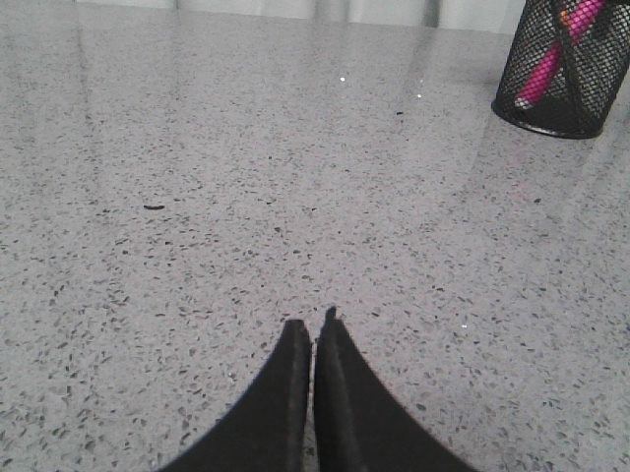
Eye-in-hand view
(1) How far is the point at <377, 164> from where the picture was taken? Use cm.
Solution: about 28.4 centimetres
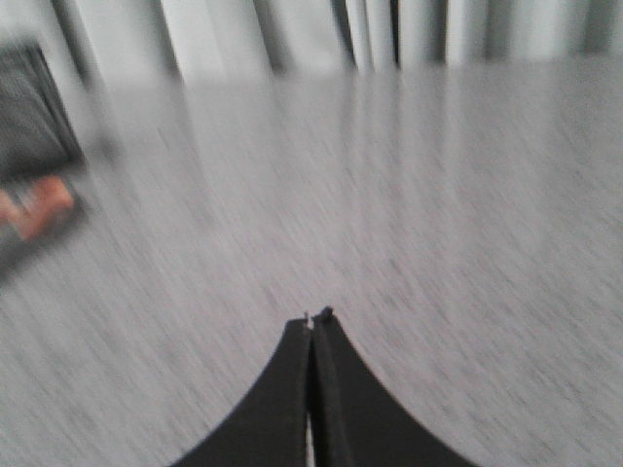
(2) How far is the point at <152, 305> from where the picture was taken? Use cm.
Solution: about 25.3 centimetres
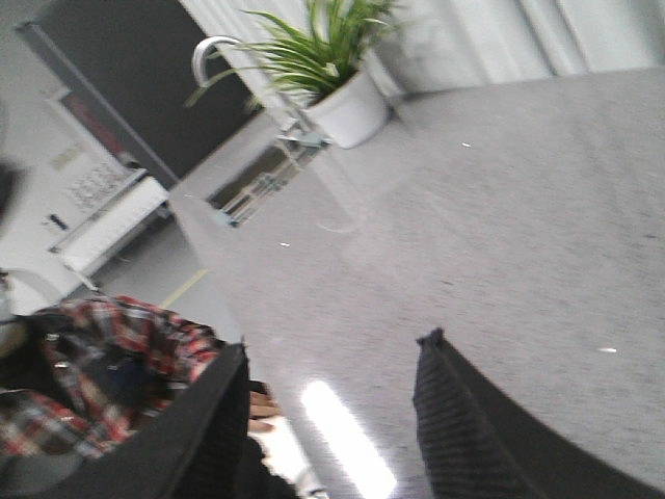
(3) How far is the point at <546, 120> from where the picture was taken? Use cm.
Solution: about 74.5 centimetres
